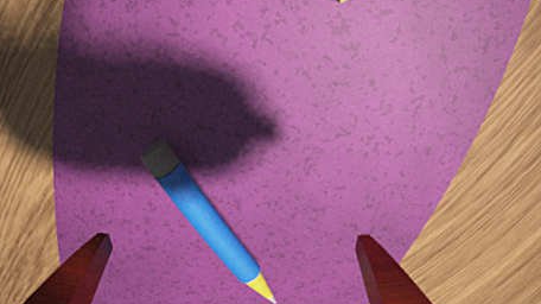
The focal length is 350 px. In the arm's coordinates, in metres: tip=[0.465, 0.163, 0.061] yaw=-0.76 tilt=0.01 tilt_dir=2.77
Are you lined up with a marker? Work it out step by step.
Marker: pixel (203, 215)
Where the gripper would land: (240, 148)
Offset right in the image ≈ -0.018 m
Offset up in the image ≈ -0.029 m
Image right, in the arm's axes = (cos(yaw), sin(yaw)) = (cos(-0.76), sin(-0.76)) = (0.725, -0.689)
Image up, in the arm's axes = (-sin(yaw), cos(yaw)) = (0.689, 0.725)
Move = offset right × image right + offset up × image up = -0.018 × (0.725, -0.689) + (-0.029) × (0.689, 0.725) = (-0.033, -0.009) m
Goal = tip + move = (0.465, 0.163) + (-0.033, -0.009) = (0.432, 0.154) m
Length of the move = √((-0.033)² + (-0.009)²) = 0.034 m
Lined up (within 0.02 m)? 0.034 ≥ 0.02, so no
